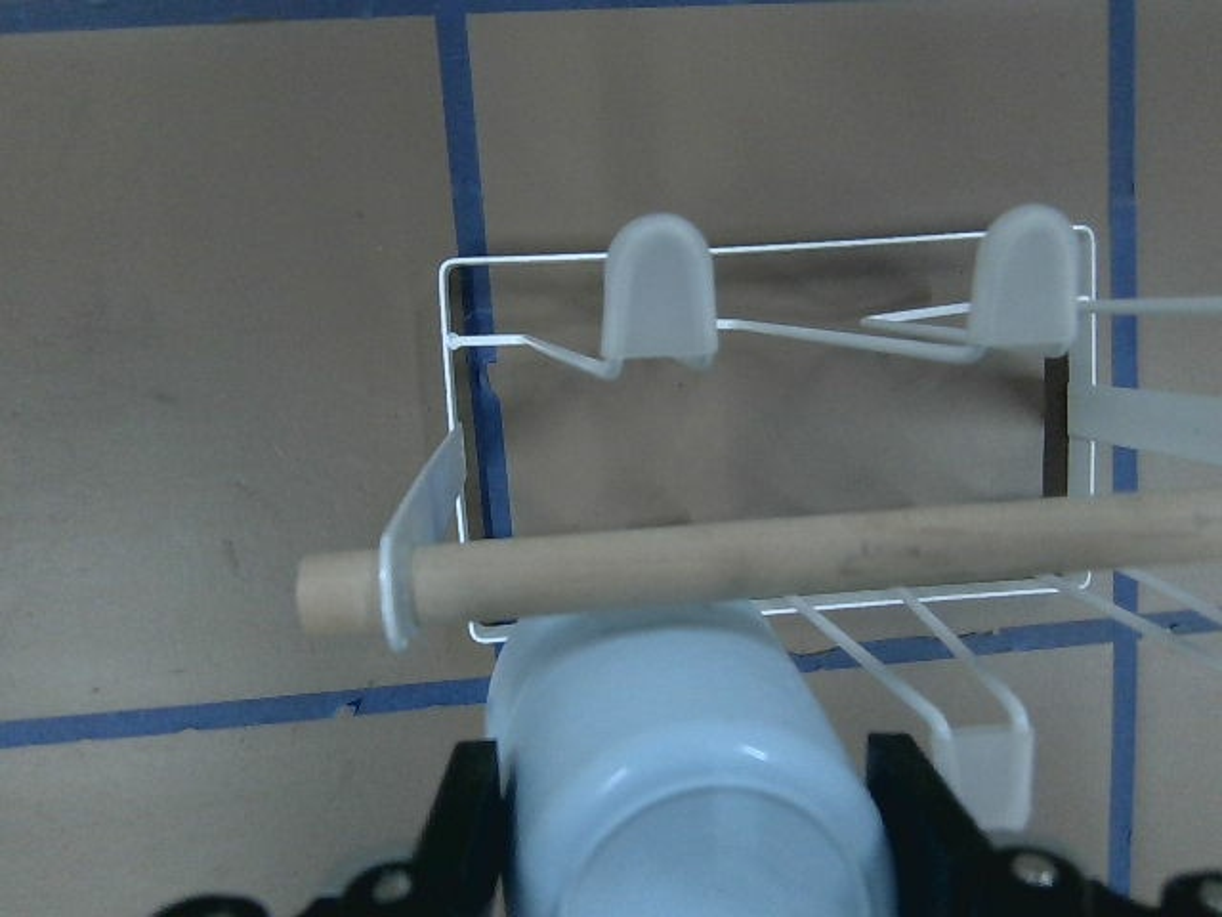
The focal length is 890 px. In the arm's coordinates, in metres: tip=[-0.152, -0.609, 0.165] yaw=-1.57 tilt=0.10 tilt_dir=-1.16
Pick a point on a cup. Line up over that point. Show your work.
Cup: pixel (669, 767)
Spot straight below the gripper: (680, 778)
Gap right in the picture: about -0.006 m
Gap up in the picture: about 0.014 m
Picture right, in the arm's axes = (cos(yaw), sin(yaw)) = (cos(-1.57), sin(-1.57)) = (0.001, -1.000)
Picture up, in the arm's axes = (-sin(yaw), cos(yaw)) = (1.000, 0.001)
Move = gap right * picture right + gap up * picture up = -0.006 * (0.001, -1.000) + 0.014 * (1.000, 0.001) = (0.014, 0.006) m
Target = tip + move = (-0.152, -0.609) + (0.014, 0.006) = (-0.138, -0.603) m
Distance to move = sqrt(0.014^2 + 0.006^2) = 0.015 m
Already lined up (within 0.02 m)? 0.015 < 0.02, so yes
